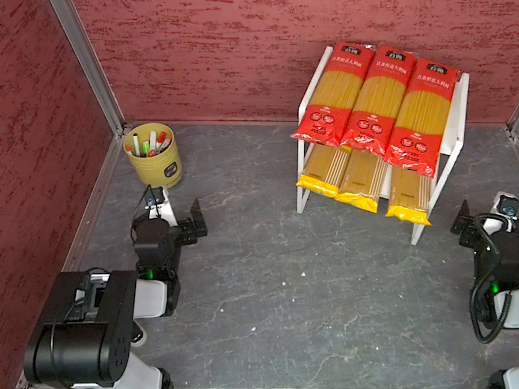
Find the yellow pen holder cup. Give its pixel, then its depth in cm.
(152, 150), 102.8 cm
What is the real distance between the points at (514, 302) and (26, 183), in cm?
93.1
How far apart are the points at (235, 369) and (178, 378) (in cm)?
11.0
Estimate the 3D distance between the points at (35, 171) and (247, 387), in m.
0.628
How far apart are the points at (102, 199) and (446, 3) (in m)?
0.973
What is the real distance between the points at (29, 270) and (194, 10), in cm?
67.4
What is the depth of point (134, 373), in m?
0.579
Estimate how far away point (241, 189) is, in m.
1.089
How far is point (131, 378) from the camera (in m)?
0.568
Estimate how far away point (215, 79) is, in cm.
114.3
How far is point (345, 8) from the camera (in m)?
0.969
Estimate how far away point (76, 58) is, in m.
1.054
